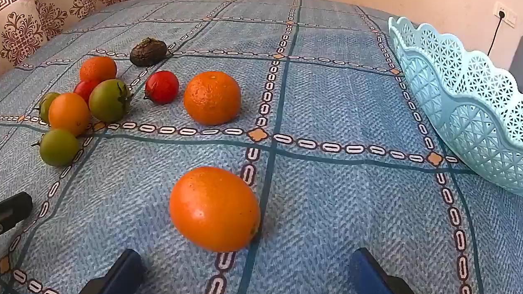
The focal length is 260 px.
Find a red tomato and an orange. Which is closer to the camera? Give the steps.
Red tomato: pixel (162, 85), depth ≈ 17.9 cm
Orange: pixel (213, 206), depth ≈ 10.0 cm
Depths: 10.0 < 17.9
Closer: orange
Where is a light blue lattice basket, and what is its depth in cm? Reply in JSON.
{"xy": [445, 82], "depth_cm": 9.2}
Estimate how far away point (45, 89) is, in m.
0.22
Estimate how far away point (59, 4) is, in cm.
38.7
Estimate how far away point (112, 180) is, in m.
0.14
